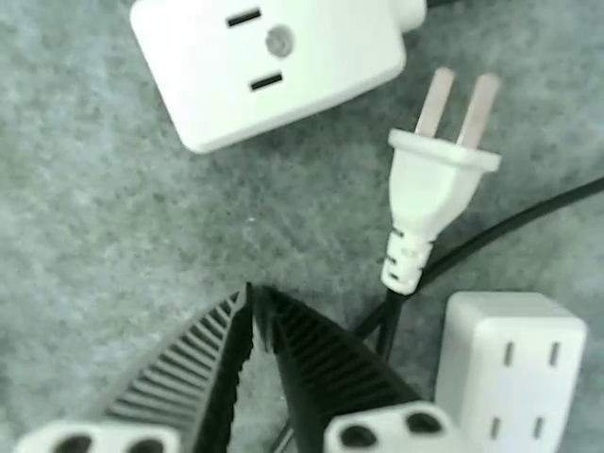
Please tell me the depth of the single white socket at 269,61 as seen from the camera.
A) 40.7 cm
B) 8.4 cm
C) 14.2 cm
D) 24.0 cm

B

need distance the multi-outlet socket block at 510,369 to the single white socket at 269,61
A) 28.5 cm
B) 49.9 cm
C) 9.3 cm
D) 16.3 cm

C

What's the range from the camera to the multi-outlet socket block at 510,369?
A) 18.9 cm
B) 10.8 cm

B

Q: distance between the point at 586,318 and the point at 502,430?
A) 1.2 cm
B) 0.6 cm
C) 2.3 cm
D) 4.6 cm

D

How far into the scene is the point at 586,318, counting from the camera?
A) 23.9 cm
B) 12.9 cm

B

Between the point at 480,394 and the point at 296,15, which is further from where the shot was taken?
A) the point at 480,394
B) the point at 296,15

A

